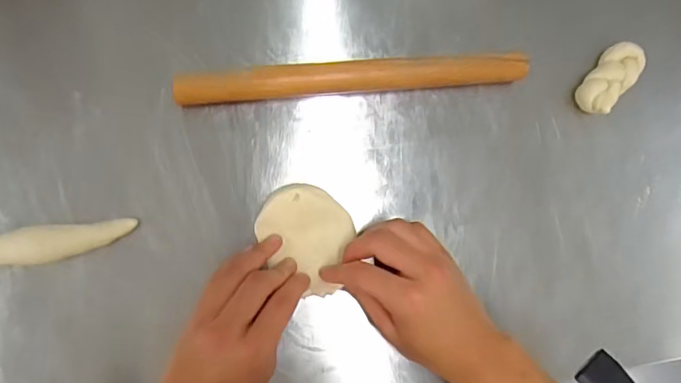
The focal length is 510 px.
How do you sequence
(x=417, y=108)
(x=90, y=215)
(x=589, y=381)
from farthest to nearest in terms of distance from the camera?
(x=417, y=108), (x=90, y=215), (x=589, y=381)

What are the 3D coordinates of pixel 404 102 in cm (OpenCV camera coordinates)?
(5.6, -7.8, 44.4)

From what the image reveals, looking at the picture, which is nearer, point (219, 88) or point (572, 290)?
point (219, 88)

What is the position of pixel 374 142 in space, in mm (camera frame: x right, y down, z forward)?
(30, -43, 443)

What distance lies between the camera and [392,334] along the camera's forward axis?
15.56 inches

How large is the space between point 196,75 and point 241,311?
192 mm

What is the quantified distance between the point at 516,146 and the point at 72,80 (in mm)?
385

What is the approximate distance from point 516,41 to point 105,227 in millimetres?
395

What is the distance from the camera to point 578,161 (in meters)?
0.464

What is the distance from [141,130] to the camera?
41.3 cm

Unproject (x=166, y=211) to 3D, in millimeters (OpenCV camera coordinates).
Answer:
(-142, 16, 412)

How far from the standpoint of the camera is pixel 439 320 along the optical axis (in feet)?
1.213

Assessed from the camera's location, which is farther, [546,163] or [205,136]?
[546,163]

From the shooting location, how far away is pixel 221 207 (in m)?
0.418

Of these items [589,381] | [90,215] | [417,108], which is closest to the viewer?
[589,381]

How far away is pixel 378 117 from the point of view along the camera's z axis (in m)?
0.442

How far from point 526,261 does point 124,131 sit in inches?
14.41

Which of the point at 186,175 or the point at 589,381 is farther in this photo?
the point at 186,175

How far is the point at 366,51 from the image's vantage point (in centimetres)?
45.8

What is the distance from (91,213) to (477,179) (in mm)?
329

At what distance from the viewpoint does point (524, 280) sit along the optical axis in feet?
1.506

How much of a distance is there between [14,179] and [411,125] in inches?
12.92

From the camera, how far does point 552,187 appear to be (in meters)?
0.463
